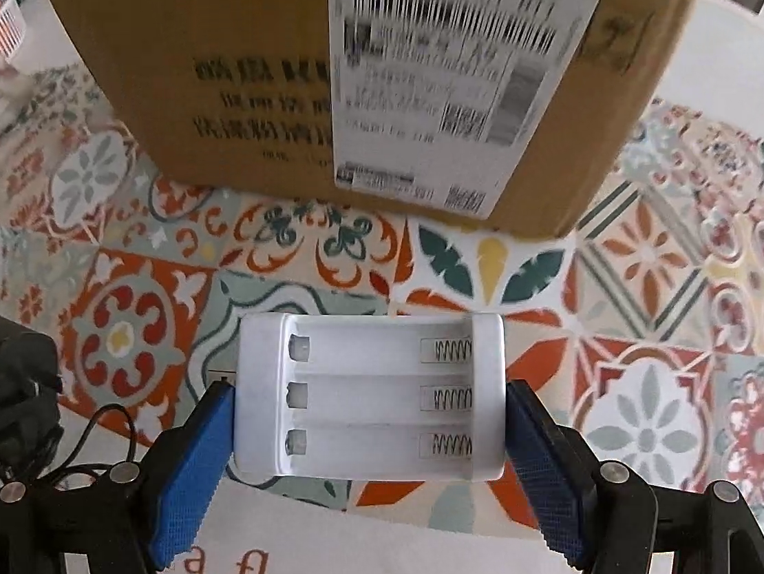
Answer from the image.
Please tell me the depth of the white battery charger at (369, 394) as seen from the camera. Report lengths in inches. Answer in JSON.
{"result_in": 4.5}
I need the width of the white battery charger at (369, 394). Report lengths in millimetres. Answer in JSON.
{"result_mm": 47}
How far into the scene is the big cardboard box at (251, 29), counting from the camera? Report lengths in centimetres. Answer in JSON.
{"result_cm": 12.4}
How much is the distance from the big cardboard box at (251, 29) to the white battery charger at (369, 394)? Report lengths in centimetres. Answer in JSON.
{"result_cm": 12.4}
